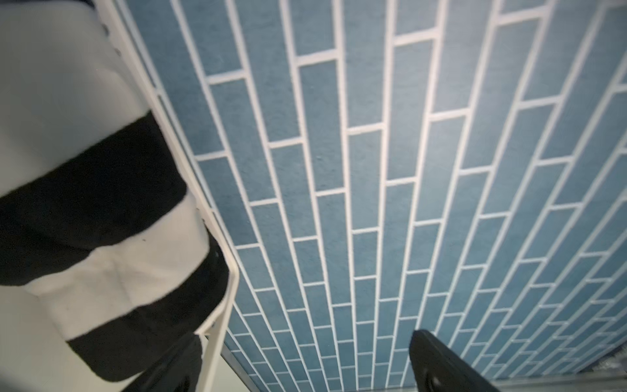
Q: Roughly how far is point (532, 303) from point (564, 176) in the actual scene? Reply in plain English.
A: The distance from point (532, 303) to point (564, 176) is 0.270 m.
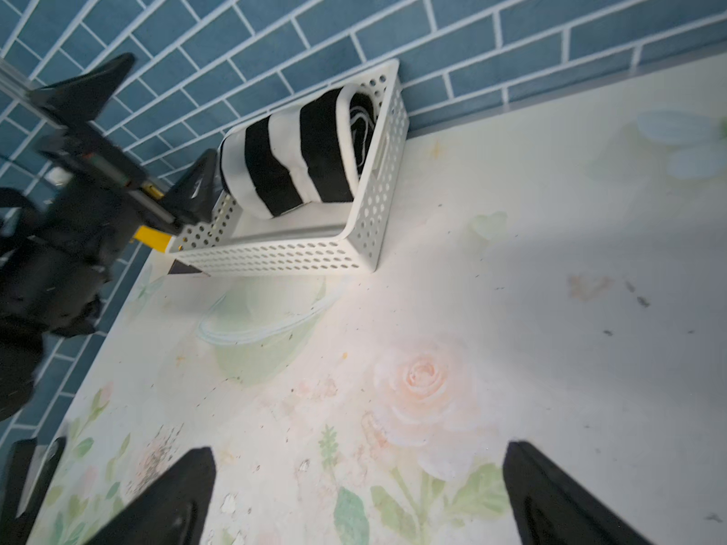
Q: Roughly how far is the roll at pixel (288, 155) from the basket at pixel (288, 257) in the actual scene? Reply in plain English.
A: The distance from the roll at pixel (288, 155) to the basket at pixel (288, 257) is 0.130 m.
